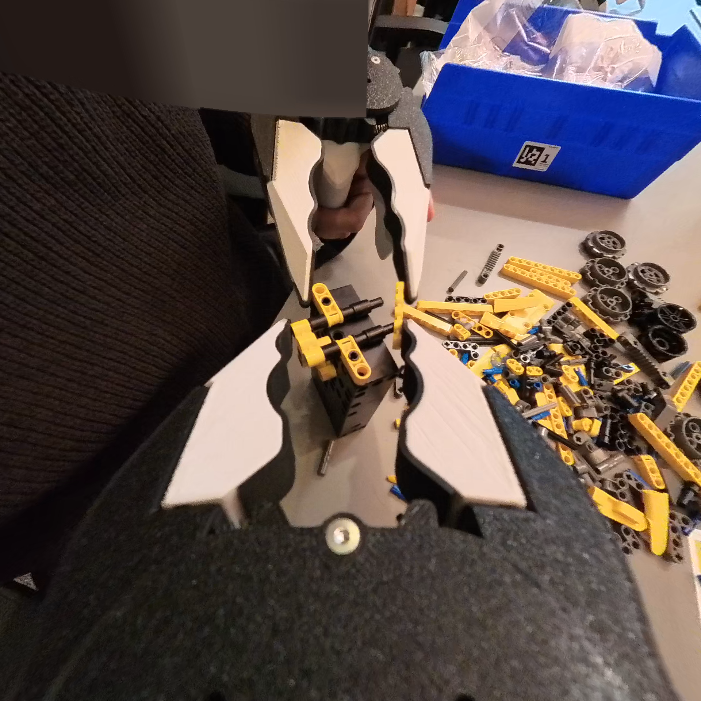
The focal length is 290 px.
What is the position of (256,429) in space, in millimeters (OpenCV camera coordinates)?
(-25, 21, 77)

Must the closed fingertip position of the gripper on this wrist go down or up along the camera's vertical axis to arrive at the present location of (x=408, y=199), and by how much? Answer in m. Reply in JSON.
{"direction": "up", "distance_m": 0.067}

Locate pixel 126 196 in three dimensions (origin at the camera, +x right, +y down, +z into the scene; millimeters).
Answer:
(-132, -91, 173)

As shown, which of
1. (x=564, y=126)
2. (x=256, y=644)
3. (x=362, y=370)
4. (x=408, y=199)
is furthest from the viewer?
(x=564, y=126)

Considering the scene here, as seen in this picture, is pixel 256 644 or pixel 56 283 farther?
pixel 56 283

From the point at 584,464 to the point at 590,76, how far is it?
0.445m

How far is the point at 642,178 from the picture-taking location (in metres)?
0.342

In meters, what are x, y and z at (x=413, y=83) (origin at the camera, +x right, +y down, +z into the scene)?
(0.167, -0.713, 0.785)

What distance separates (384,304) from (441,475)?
230 mm

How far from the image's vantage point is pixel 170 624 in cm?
4.2

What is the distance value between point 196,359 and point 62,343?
0.079 meters

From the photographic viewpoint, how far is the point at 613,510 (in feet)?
0.656

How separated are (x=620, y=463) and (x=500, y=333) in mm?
128

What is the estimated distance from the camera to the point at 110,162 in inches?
6.42

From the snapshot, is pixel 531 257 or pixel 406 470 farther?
pixel 531 257

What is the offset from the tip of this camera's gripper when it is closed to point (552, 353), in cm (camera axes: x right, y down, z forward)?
(17.2, 1.7, 9.8)

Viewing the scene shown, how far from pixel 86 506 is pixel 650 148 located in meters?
0.607

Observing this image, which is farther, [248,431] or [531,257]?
[531,257]

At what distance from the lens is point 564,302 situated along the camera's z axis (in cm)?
29.2

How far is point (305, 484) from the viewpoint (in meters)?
0.209

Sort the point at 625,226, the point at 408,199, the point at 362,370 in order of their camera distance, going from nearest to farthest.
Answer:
the point at 362,370 → the point at 408,199 → the point at 625,226

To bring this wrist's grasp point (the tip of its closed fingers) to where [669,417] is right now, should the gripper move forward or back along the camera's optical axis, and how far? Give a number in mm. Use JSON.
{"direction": "forward", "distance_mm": 72}

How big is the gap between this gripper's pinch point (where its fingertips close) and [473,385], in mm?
75

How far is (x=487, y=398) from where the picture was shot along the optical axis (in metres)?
0.088

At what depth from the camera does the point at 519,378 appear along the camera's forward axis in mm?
242

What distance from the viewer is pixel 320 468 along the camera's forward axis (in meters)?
0.210

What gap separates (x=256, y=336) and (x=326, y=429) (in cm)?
11.1
